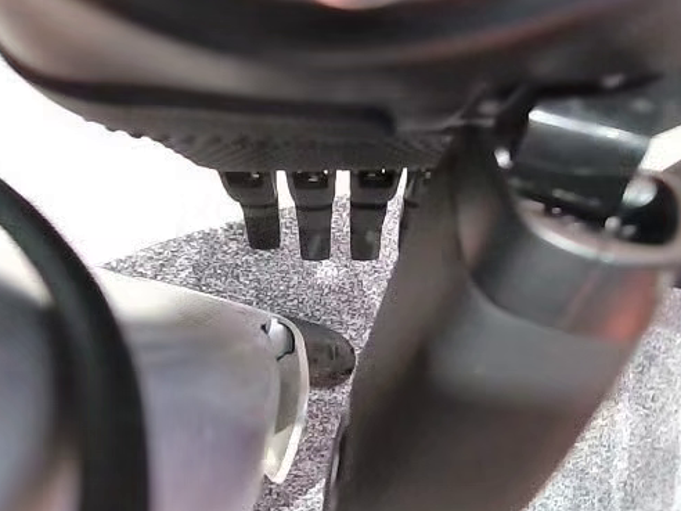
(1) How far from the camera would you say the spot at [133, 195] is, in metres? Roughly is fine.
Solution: About 0.47 m.
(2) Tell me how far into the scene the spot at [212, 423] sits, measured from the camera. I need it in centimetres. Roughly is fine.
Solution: The depth is 10 cm.
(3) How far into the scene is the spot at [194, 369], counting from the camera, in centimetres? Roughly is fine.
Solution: Somewhere near 10 cm.
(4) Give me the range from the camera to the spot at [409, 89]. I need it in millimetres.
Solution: Estimated at 56 mm.
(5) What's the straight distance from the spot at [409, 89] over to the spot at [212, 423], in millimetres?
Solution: About 85 mm, straight-line.
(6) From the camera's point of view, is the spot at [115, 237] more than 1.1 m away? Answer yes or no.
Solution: No.
